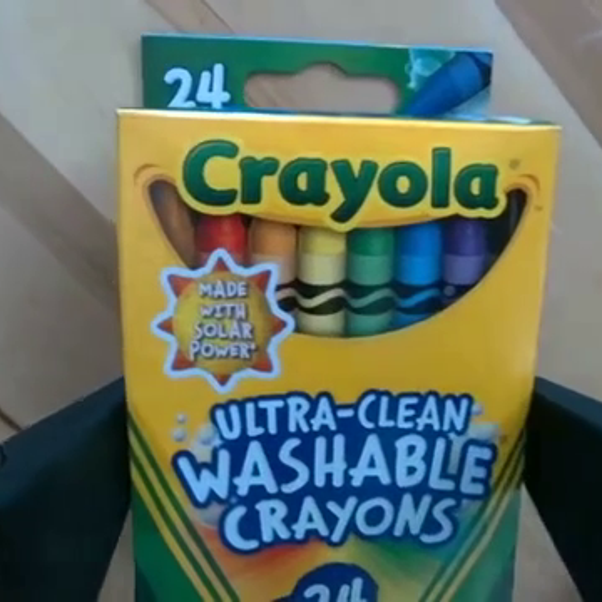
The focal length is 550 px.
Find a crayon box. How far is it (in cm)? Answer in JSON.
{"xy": [335, 234], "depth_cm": 8.5}
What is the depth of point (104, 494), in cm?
8.6
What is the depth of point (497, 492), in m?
0.10
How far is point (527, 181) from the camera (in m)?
0.09
